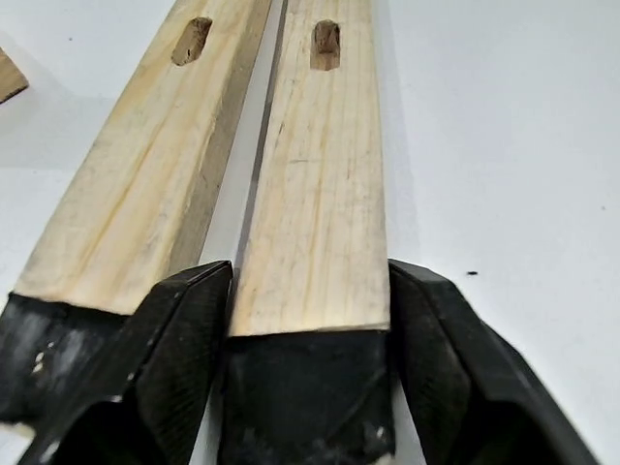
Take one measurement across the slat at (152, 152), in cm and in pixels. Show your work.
True size ≈ 4.6 cm
Edges: (105, 125), (218, 189)
Apparent size = √((218 - 105)² + (189 - 125)²) = 130 px
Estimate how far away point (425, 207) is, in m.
0.109
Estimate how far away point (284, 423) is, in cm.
6.6
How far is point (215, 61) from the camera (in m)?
0.123
